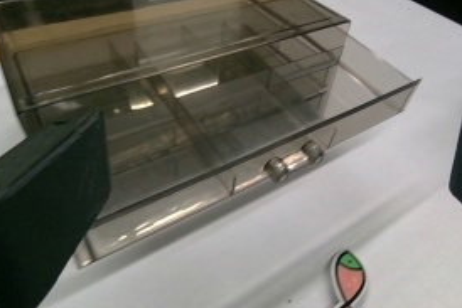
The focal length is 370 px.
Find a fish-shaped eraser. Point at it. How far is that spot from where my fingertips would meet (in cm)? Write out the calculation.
Where the fingertips would meet: pixel (287, 126), depth ~ 11.2 cm
Fish-shaped eraser: pixel (348, 270), depth ~ 23.7 cm
Ahead = object depth - fingertip depth = 23.7 - 11.2 = 12.5 cm
Right of the fingertips ~ 5.1 cm
Down from the fingertips ~ 9.6 cm
Total distance = sqrt(ahead**2 + right**2 + down**2) = sqrt(12.5**2 + 5.1**2 + 9.6**2) = 16.6 cm
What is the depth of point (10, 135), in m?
0.300
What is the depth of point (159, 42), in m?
0.264
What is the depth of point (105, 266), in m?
0.225
